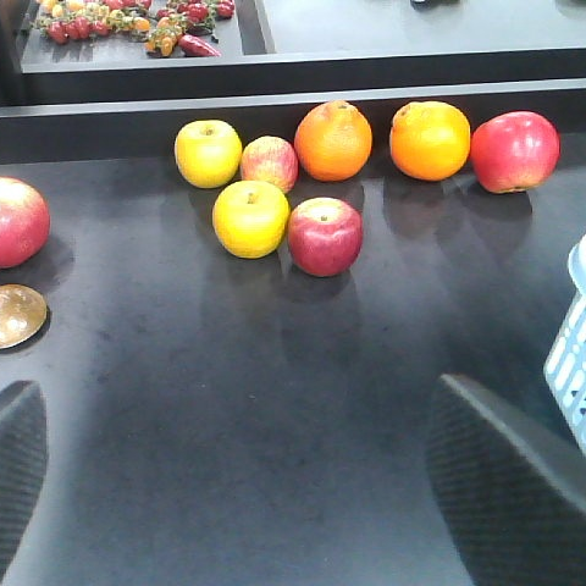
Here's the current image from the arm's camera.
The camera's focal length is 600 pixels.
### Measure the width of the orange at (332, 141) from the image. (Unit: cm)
9.0

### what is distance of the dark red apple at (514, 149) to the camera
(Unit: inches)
26.3

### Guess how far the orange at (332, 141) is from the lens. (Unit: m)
0.694

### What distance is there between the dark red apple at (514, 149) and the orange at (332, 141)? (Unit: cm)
19.7

